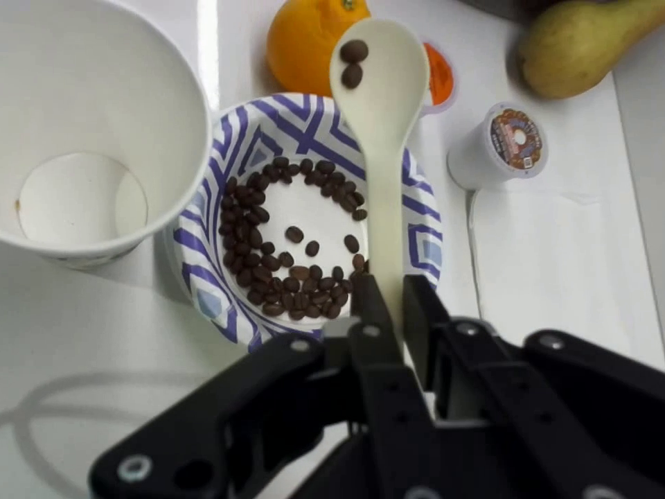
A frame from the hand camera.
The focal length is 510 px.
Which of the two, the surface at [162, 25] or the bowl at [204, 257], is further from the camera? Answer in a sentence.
The surface at [162, 25], it's more distant.

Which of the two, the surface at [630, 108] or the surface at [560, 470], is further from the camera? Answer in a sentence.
The surface at [630, 108], it's more distant.

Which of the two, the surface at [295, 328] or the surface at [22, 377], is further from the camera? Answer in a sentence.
The surface at [295, 328], it's more distant.

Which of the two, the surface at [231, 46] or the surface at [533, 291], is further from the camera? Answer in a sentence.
The surface at [533, 291], it's more distant.

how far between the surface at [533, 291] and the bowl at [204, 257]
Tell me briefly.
Best guess: 23.4 centimeters.

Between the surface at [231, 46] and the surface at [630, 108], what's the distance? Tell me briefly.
Around 32.6 centimeters.

